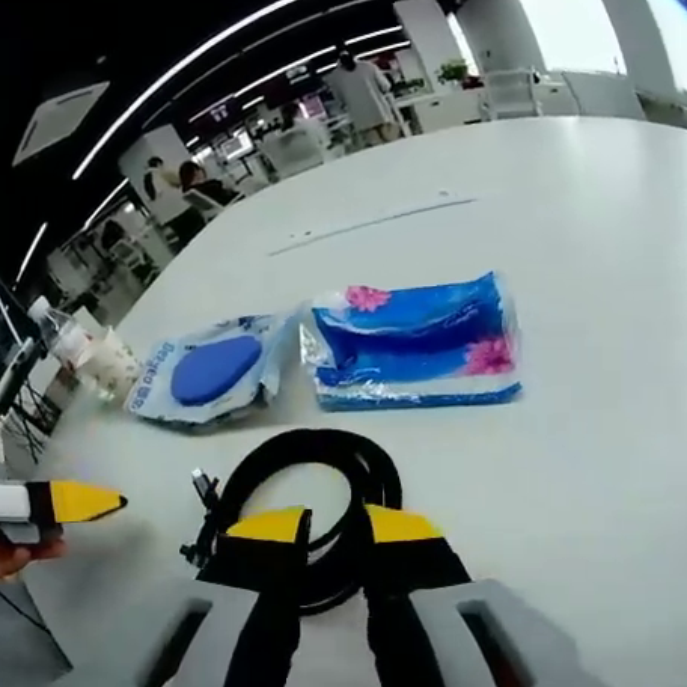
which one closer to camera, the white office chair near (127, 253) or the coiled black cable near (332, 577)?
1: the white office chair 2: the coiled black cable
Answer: 2
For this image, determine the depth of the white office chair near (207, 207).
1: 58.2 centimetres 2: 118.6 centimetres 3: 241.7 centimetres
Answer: 3
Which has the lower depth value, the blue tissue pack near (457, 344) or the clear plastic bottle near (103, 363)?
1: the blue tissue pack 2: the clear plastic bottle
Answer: 1
